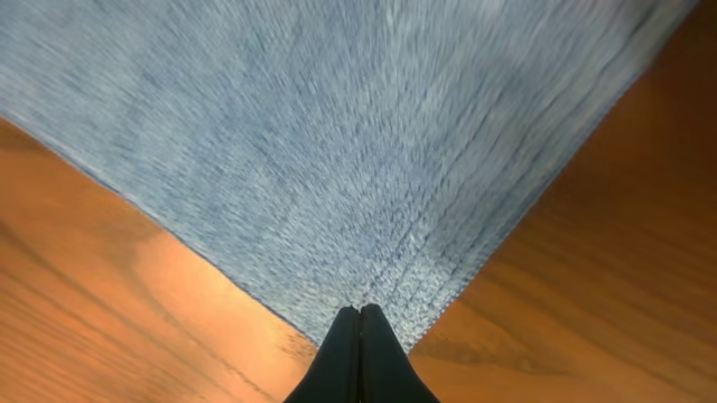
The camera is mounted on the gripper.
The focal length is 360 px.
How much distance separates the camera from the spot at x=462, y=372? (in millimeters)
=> Its depth is about 148 millimeters.
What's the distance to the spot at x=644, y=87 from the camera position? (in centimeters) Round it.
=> Roughly 12 centimeters.
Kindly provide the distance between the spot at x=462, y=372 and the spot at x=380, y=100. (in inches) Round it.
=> roughly 4 inches
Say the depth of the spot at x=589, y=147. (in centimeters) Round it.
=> I'd say 12 centimeters.
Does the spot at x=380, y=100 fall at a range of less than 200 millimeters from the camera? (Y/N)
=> Y
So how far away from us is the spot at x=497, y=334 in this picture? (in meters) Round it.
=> The depth is 0.14 meters.
